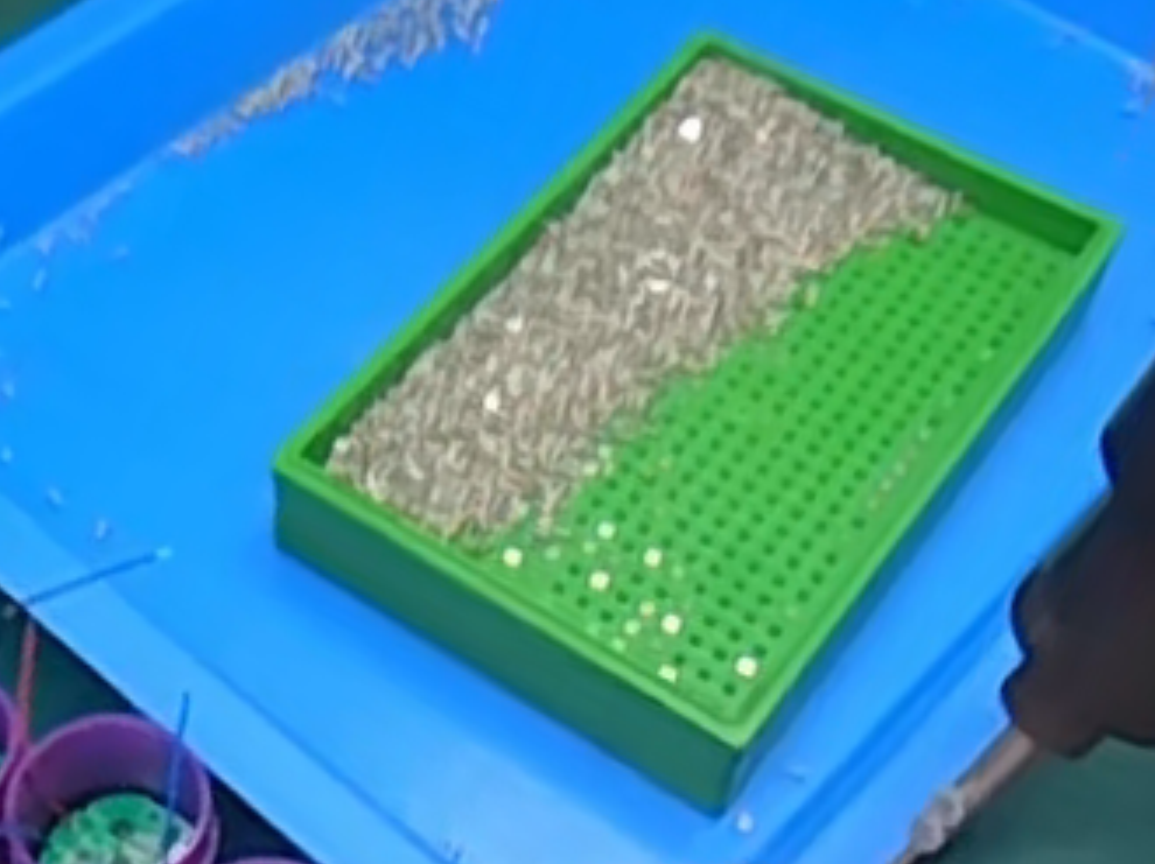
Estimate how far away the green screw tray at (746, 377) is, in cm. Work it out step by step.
Edge pixels: (867, 104), (469, 666)
Physical span ≈ 12.2 cm
Apparent span = √((867 − 469)² + (666 − 104)²) = 689 px
Focal length ≈ 2050 px
Depth = focal length × physical span ÷ apparent span = 2050 × 12.2 ÷ 689 = 36.3 cm
